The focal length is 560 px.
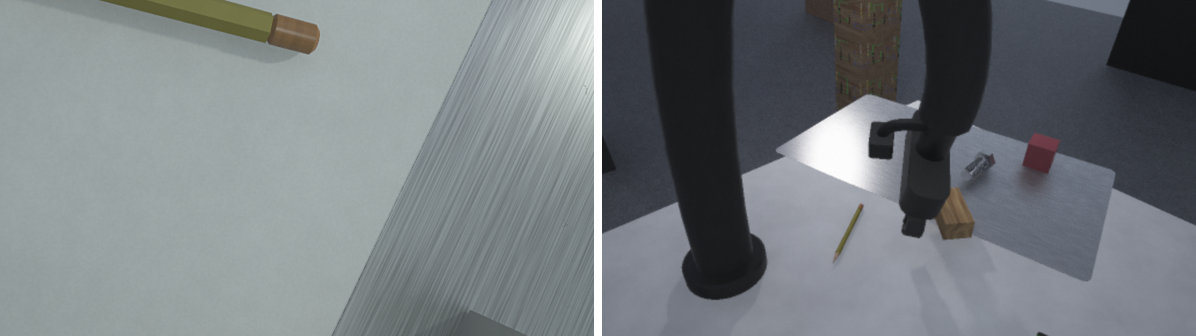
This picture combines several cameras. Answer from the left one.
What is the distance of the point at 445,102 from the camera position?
0.463 ft

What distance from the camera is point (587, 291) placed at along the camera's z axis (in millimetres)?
154

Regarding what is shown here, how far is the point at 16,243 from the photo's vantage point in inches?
4.51

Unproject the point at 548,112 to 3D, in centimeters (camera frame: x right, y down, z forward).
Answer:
(6.6, -1.5, 15.0)

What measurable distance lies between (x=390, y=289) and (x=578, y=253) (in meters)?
0.055

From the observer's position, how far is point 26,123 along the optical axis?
115mm

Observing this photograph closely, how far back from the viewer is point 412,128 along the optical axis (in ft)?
0.457

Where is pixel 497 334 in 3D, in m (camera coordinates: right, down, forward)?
(0.045, 0.038, 0.130)

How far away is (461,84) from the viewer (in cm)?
14.3

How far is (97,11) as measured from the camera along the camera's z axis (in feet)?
0.387

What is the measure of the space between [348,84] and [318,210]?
3.1 cm

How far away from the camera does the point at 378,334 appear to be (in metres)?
0.137

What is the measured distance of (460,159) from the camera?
14.3cm

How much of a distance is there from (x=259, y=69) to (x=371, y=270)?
0.055m

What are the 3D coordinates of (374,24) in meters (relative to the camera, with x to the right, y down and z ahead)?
(0.019, -0.035, 0.136)

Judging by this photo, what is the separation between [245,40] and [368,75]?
31mm
